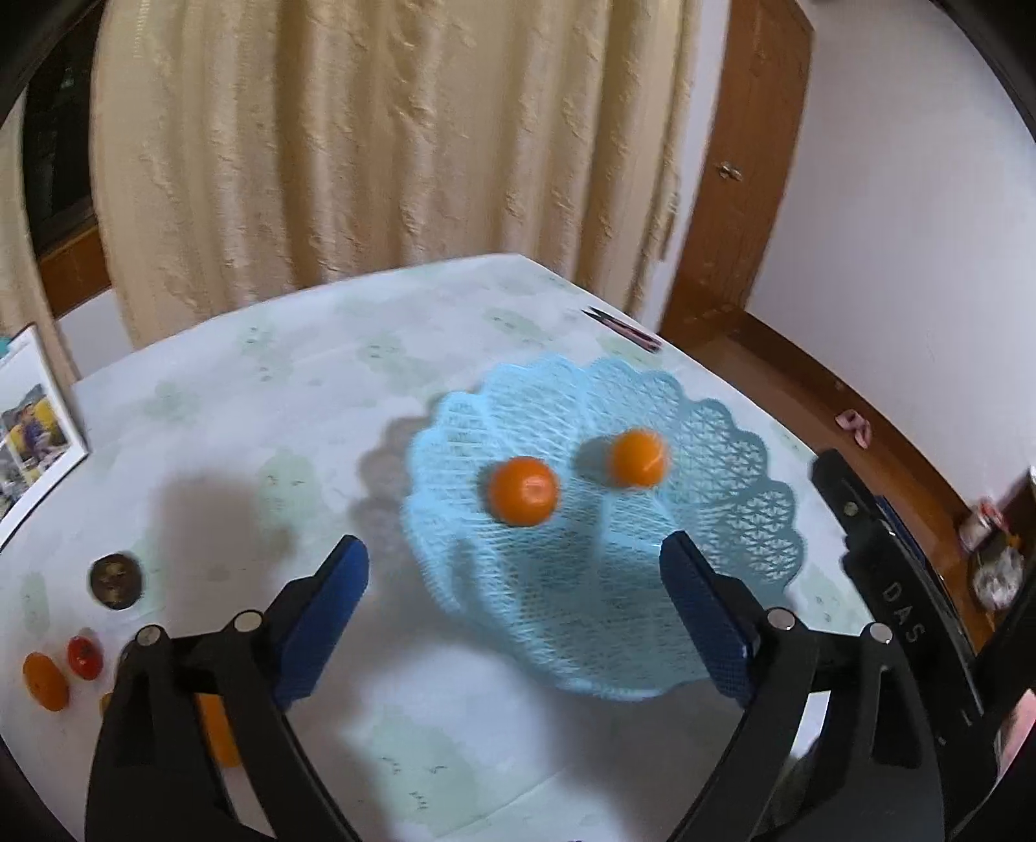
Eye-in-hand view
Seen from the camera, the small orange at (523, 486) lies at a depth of 213 mm.
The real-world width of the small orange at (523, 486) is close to 39 mm.
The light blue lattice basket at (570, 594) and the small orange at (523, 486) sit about 64 mm from each other.
